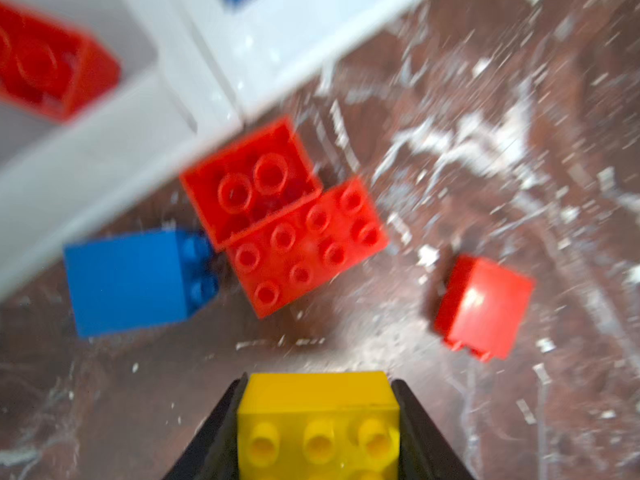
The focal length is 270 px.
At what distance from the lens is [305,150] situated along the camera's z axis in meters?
0.134

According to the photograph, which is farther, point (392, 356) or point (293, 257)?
point (392, 356)

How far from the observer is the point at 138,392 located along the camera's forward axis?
0.132m

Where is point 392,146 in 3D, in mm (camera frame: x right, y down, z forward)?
(36, -44, 137)

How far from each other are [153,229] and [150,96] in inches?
2.46

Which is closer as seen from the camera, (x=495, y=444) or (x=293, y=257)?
(x=293, y=257)

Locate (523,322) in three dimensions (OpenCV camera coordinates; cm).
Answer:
(10.9, 4.1, 14.7)

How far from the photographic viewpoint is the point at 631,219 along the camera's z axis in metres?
0.151

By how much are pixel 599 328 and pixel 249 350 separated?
0.190 metres

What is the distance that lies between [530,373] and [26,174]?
0.754ft

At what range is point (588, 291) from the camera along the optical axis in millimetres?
150

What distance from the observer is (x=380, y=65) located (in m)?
0.135

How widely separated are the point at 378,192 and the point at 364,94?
0.148ft

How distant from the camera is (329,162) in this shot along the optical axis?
0.135 m

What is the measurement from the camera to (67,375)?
0.129 meters

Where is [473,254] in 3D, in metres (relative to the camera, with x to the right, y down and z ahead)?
(0.080, 0.007, 0.143)

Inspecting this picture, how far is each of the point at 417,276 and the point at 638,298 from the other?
129 millimetres

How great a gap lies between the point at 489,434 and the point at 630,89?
0.190 meters

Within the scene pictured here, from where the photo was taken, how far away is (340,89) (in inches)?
5.28

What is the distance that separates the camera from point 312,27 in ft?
0.313

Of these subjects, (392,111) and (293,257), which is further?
(392,111)
